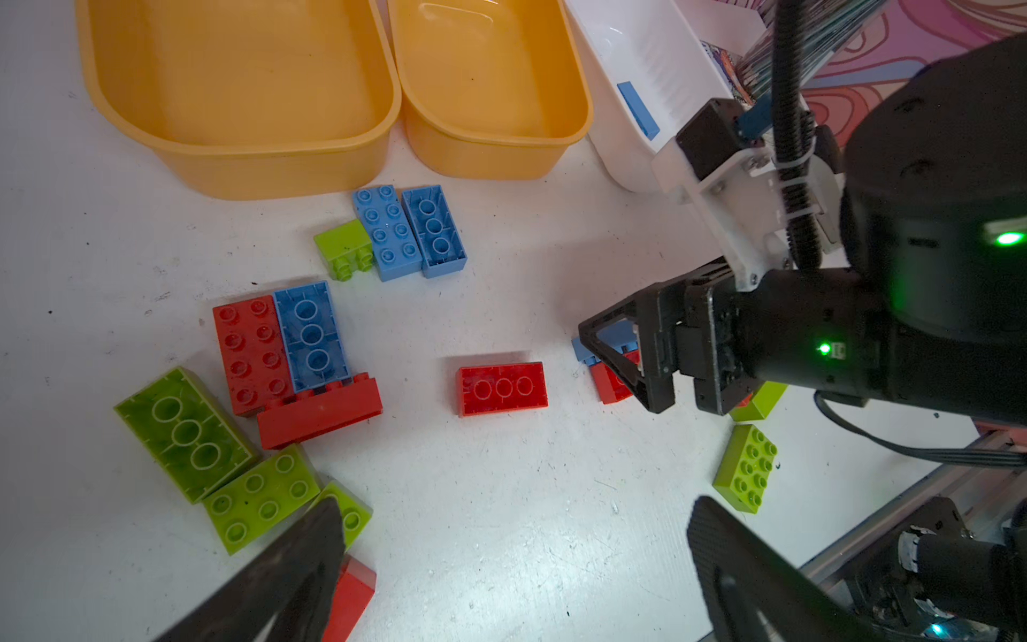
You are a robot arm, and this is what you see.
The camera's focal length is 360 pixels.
the small green brick at pixel (x=344, y=244) how wide
(Unit: metres) 0.03 m
Tell me which of the small green brick at pixel (x=344, y=244) and the lime green brick at pixel (x=746, y=464) is more distant from the lens. the lime green brick
